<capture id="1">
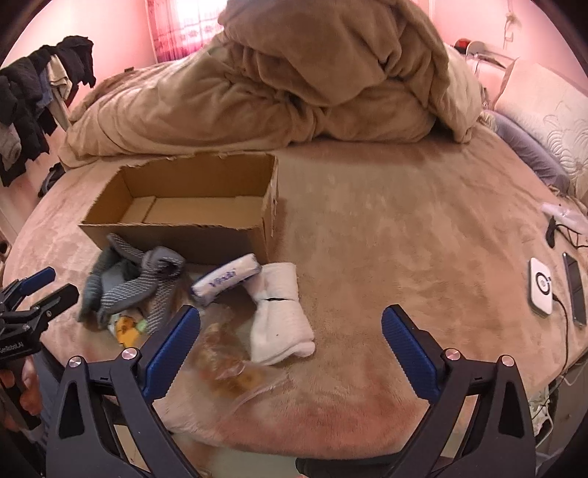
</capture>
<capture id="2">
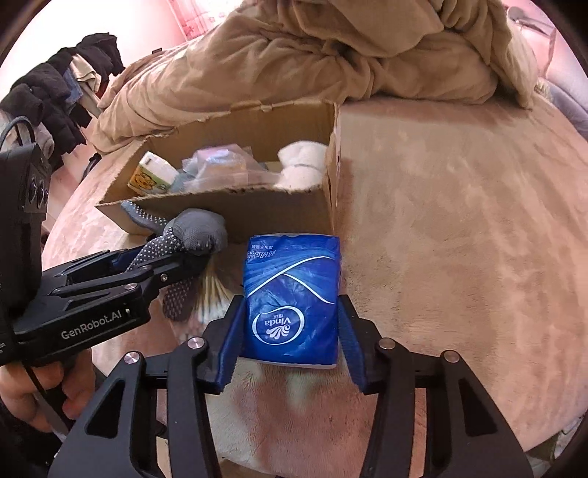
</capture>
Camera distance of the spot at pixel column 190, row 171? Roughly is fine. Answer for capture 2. 0.20 m
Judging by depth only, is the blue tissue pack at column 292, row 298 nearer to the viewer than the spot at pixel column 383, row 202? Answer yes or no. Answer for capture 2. yes
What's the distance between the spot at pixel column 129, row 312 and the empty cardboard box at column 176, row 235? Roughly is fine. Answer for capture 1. 0.10 m
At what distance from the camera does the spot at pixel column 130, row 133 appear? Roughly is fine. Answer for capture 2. 0.50 m
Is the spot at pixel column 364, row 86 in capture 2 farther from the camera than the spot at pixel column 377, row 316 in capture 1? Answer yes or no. yes
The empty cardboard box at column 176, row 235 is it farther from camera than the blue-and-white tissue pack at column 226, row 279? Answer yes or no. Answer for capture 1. yes
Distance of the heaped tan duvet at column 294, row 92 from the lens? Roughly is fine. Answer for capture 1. 0.34 m
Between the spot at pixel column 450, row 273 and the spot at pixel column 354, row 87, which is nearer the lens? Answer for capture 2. the spot at pixel column 450, row 273
